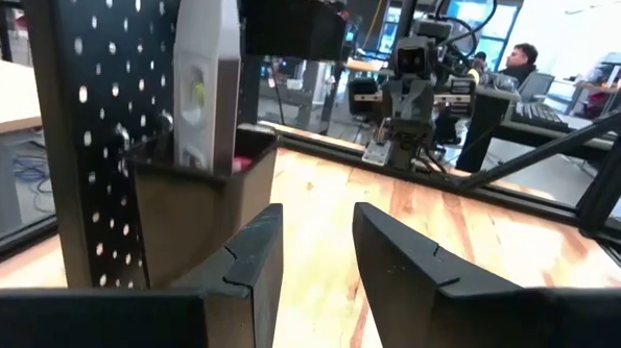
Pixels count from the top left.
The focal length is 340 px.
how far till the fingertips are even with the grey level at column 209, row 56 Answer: 8.0 centimetres
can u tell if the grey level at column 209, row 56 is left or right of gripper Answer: Left
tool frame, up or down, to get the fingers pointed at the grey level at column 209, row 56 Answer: Up
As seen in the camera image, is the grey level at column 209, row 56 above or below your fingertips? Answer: Above
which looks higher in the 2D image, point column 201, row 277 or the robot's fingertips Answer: The robot's fingertips
